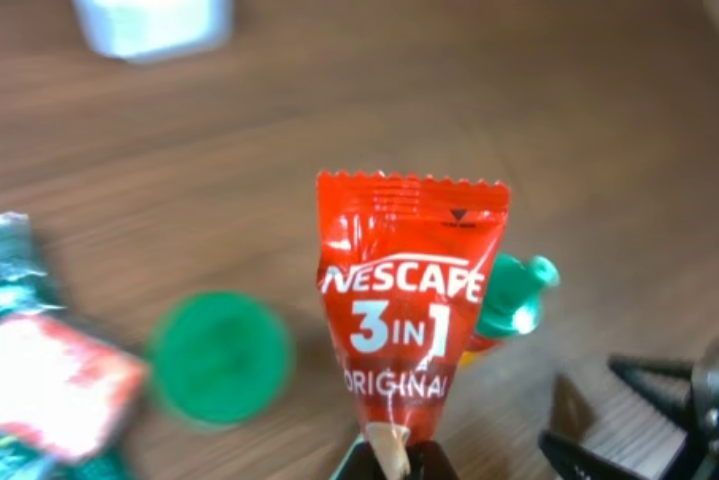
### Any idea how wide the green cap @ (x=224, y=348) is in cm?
approx. 6.4 centimeters

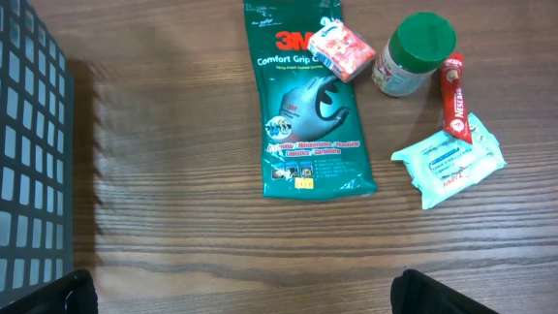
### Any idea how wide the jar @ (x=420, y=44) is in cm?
approx. 6.2 centimeters

